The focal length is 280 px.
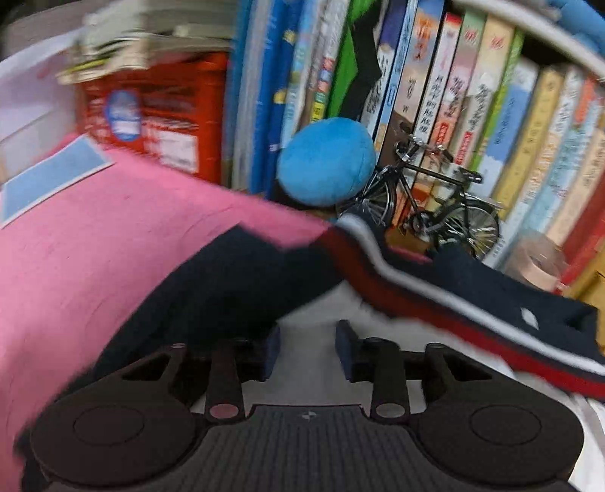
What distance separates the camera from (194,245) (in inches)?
8.23

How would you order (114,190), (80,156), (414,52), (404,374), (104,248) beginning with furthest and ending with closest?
1. (80,156)
2. (114,190)
3. (104,248)
4. (414,52)
5. (404,374)

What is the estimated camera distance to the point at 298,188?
0.684 ft

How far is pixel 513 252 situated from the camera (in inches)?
8.45

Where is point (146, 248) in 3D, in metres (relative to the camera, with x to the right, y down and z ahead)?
(-0.129, -0.010, 0.201)

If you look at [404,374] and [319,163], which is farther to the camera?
[319,163]

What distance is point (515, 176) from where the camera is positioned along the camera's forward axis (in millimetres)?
193

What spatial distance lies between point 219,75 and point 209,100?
0.080 ft

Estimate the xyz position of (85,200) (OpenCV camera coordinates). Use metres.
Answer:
(-0.242, -0.065, 0.235)

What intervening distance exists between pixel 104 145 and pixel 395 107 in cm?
39.4

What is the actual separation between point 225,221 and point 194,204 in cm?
4.0

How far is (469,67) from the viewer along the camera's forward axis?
15.0cm

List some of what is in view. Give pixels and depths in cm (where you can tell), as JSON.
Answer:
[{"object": "model bicycle", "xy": [435, 204], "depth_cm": 22.7}, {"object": "navy sleeve", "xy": [234, 280]}, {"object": "blue plush ball", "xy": [325, 163], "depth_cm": 19.1}]

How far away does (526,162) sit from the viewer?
0.591 feet

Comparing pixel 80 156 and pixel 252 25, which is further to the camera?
pixel 80 156

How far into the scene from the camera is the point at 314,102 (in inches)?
7.75

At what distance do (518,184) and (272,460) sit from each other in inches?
10.39

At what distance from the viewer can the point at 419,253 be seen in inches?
9.56
